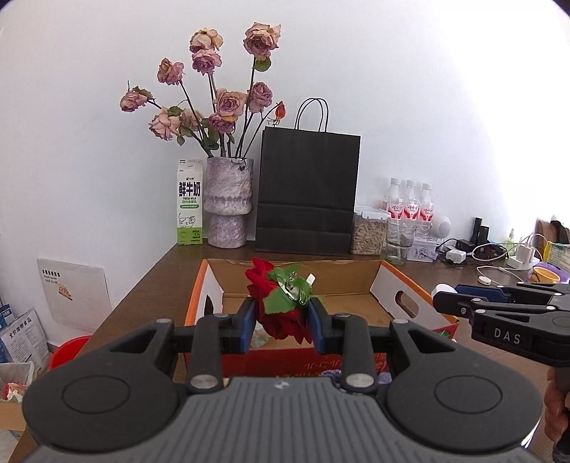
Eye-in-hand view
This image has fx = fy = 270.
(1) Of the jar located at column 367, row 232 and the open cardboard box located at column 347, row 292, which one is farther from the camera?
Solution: It would be the jar.
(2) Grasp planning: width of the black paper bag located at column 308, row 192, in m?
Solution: Something like 0.255 metres.
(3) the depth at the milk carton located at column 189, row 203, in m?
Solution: It's about 0.687 metres away.
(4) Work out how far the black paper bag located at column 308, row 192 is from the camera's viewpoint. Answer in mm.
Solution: About 682 millimetres from the camera.
